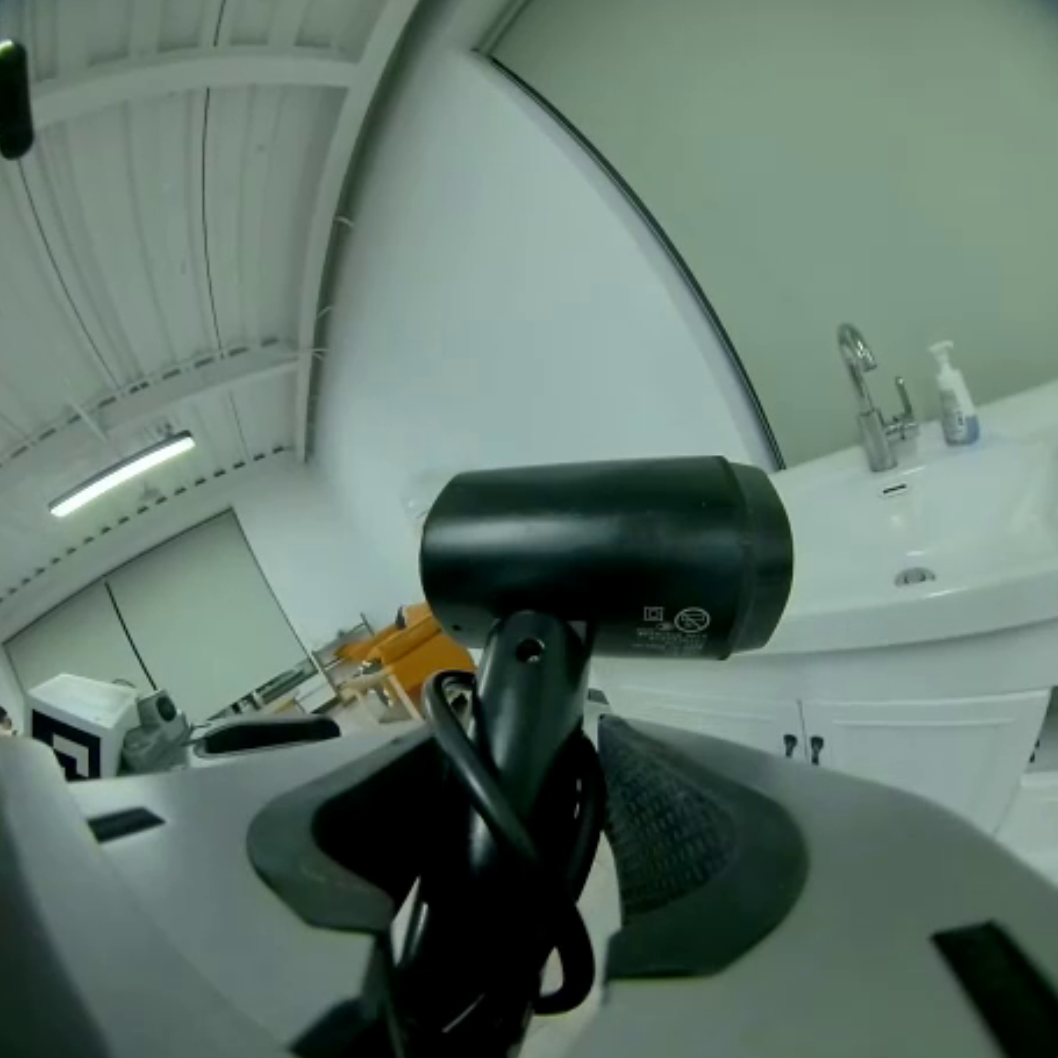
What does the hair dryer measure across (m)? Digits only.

0.065

